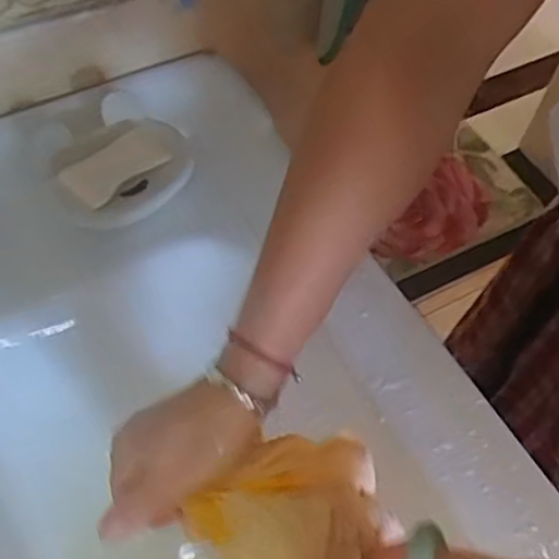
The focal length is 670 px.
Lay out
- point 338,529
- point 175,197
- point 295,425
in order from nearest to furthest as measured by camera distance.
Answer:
point 338,529, point 295,425, point 175,197

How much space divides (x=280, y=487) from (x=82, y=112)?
0.37m

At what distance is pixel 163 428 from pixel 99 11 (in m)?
0.36

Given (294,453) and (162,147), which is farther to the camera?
(162,147)

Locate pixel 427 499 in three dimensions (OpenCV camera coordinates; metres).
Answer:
(0.100, 0.149, 0.453)

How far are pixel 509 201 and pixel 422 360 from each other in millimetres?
1174

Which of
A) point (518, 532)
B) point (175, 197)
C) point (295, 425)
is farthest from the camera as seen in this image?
point (175, 197)

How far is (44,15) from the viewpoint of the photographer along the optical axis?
1.733ft

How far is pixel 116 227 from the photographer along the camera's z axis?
54.3 centimetres

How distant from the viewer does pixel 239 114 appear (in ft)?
2.00

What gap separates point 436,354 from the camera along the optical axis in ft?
1.62

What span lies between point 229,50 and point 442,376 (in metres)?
0.37

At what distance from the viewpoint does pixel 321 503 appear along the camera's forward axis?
0.36 m

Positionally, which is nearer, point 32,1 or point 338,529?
point 338,529

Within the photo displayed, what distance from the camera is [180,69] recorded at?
2.045 ft

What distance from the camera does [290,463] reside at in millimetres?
375

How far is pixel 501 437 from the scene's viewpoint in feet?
1.51

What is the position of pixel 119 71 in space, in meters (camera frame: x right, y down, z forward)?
(-0.144, -0.187, 0.602)

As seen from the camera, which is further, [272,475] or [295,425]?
[295,425]

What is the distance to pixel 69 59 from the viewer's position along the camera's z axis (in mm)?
568

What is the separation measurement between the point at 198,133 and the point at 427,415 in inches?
12.13

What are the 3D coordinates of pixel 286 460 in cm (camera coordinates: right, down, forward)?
(0.4, 10.2, 37.6)

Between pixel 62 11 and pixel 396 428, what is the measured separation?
16.26 inches
